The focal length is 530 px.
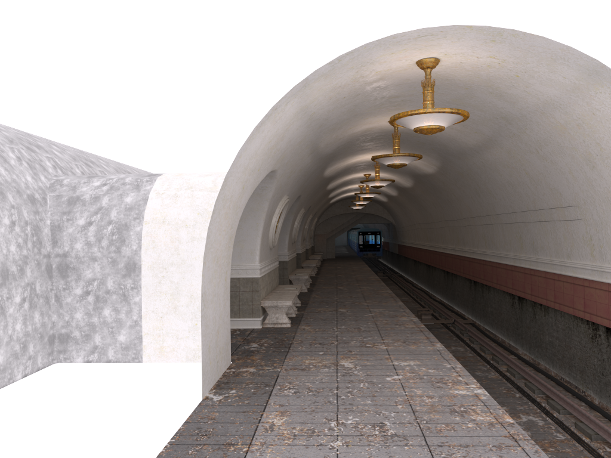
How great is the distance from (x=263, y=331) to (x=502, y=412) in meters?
5.29

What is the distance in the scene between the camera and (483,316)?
15.3m

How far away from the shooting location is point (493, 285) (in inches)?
549

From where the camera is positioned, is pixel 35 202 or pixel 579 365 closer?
pixel 35 202

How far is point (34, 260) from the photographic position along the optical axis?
7196mm

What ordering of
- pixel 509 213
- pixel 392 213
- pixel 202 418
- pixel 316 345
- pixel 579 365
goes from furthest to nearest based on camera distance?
pixel 392 213 → pixel 509 213 → pixel 579 365 → pixel 316 345 → pixel 202 418

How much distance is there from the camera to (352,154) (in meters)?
14.1

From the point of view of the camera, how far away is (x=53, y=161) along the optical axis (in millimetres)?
9087

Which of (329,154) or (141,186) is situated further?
(329,154)

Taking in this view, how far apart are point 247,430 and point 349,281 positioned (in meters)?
14.8

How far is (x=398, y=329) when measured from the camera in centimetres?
975

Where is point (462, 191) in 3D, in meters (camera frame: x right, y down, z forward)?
(4.38, -1.04, 14.73)

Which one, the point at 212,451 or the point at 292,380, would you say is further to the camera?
the point at 292,380

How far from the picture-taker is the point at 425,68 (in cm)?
683

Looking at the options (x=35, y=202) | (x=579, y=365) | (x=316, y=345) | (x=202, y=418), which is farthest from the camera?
(x=579, y=365)

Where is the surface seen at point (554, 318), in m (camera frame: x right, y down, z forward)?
(4.83, 1.73, 10.27)

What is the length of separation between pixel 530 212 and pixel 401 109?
3538 mm

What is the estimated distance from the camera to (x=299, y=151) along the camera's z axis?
9.35m

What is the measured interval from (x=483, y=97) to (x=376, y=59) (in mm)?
2490

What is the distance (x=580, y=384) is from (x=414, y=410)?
542cm

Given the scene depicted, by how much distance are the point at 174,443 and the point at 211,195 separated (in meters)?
4.02

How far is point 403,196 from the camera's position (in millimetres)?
23989

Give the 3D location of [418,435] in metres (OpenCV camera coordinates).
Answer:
(1.00, 1.83, 4.67)
